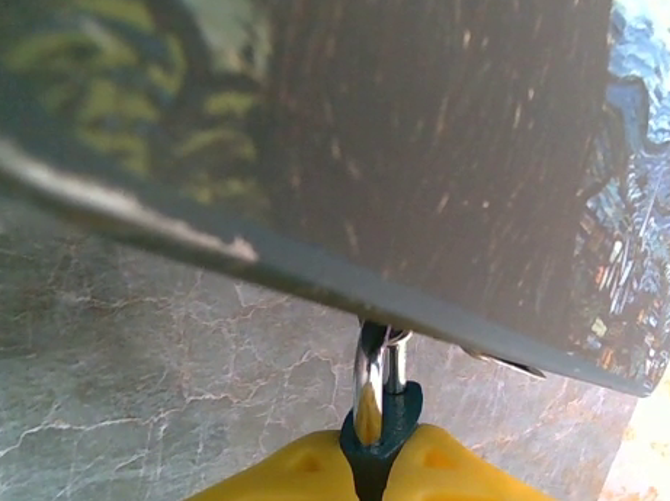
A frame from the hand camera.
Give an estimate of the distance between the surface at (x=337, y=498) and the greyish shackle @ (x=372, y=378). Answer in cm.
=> About 2.5 cm.
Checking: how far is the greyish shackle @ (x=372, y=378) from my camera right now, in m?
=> About 0.093 m.
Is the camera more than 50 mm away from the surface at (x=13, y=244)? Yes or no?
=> Yes.
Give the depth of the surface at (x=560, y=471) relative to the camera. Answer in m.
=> About 0.407 m.
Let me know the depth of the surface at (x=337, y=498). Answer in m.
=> About 0.070 m.
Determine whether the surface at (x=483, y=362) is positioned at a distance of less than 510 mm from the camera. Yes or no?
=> Yes.
